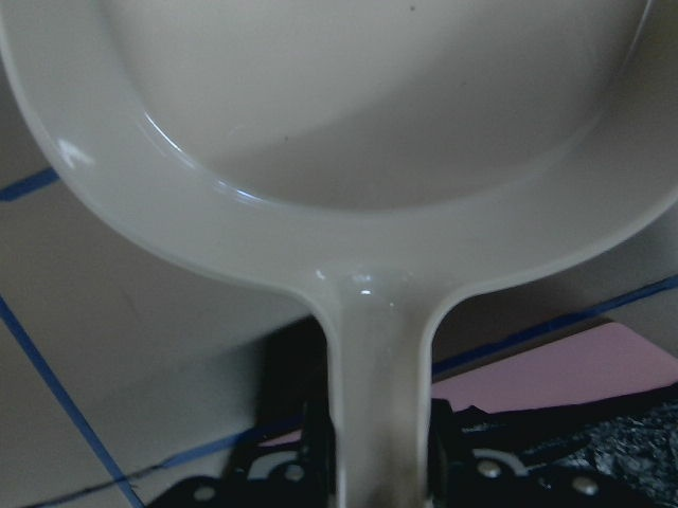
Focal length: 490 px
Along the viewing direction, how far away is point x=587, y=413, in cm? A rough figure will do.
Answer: 28 cm
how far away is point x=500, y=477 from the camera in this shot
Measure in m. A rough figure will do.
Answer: 0.11 m
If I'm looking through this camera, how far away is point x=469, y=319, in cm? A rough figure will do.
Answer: 36 cm
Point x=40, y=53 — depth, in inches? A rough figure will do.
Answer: 6 in
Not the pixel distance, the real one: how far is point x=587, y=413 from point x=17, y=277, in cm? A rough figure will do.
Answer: 38 cm
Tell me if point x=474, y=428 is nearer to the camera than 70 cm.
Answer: Yes
